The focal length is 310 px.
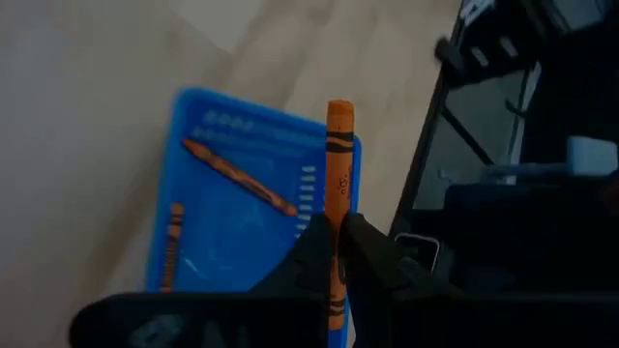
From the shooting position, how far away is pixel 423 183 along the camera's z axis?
323 mm

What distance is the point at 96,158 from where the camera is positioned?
16.7cm

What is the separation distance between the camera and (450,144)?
14.20 inches

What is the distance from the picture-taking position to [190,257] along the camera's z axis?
193 millimetres

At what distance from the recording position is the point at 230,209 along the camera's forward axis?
20.8 centimetres

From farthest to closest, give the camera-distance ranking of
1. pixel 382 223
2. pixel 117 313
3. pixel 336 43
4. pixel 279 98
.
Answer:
pixel 382 223
pixel 336 43
pixel 279 98
pixel 117 313

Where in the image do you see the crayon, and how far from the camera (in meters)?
(338, 165), 0.092 meters

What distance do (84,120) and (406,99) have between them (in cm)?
26.7

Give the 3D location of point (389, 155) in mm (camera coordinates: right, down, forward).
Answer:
(73, -21, 297)

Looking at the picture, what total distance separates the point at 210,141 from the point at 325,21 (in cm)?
14.5

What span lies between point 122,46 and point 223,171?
0.298ft

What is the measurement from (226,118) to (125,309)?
0.475 feet

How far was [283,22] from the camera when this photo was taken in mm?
237

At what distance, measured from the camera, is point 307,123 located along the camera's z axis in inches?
7.09

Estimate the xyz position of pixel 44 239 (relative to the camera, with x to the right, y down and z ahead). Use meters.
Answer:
(-0.133, 0.031, 0.154)

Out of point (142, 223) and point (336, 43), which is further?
point (336, 43)

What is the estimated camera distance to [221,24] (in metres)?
0.209

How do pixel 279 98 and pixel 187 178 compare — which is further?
pixel 279 98
